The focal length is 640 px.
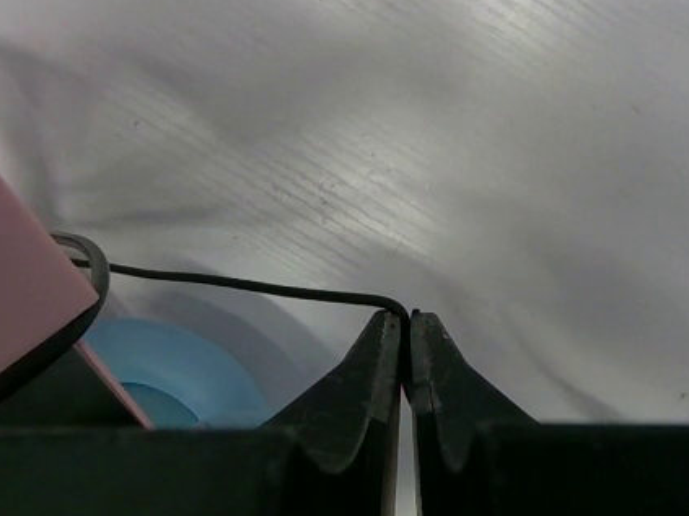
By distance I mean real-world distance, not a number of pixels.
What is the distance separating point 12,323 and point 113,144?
14.9 centimetres

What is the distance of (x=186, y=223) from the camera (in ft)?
0.755

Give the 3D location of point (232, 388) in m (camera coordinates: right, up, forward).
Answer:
(-0.039, -0.046, 0.235)

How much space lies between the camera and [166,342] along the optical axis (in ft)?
0.772

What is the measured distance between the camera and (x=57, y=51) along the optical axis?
0.226 m

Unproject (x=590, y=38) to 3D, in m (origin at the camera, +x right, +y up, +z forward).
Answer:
(0.069, 0.062, 0.173)

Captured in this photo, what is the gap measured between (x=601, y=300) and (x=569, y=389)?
3.3cm

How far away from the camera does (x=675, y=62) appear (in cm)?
16.8

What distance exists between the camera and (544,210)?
0.191m

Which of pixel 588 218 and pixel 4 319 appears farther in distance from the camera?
pixel 588 218

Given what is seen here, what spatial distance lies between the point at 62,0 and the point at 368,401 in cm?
19.4

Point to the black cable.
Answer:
[248,285]

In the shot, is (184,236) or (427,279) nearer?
(427,279)

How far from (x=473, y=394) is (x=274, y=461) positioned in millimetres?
61

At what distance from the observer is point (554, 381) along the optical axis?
0.675 ft

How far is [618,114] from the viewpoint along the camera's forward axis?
17.6cm

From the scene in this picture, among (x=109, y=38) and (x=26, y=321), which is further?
(x=109, y=38)

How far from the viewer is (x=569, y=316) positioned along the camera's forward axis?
0.198 meters

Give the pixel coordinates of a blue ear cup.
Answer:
(175,389)
